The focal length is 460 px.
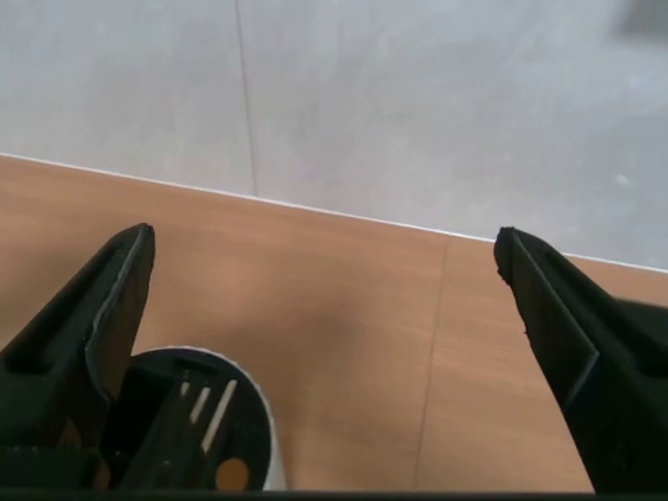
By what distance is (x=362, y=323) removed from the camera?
55.7 cm

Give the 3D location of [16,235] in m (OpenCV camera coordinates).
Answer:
(-0.516, -0.024, 0.687)

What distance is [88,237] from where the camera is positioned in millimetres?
683

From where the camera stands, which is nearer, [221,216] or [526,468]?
[526,468]

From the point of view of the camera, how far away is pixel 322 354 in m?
0.522

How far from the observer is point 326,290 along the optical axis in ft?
1.967

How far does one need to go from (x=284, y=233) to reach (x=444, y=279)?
0.237m

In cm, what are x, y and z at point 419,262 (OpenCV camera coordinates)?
(11.5, 1.6, 63.3)

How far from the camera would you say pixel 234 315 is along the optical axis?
1.848 ft

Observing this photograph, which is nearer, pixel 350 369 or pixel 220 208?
pixel 350 369

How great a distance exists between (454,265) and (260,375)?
29.9 centimetres

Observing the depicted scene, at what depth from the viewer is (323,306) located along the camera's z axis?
0.576 m

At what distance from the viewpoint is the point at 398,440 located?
44.6 centimetres

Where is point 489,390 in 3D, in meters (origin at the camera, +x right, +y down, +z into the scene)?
(0.161, 0.147, 0.490)

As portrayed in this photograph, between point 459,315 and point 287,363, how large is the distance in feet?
0.721

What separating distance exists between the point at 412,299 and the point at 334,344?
12.3 cm

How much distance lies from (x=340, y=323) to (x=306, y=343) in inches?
1.96

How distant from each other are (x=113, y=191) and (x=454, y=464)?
0.659 m

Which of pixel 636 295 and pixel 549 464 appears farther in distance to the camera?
pixel 636 295

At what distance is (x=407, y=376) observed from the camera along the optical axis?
1.644ft

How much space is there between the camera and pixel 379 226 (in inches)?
26.81
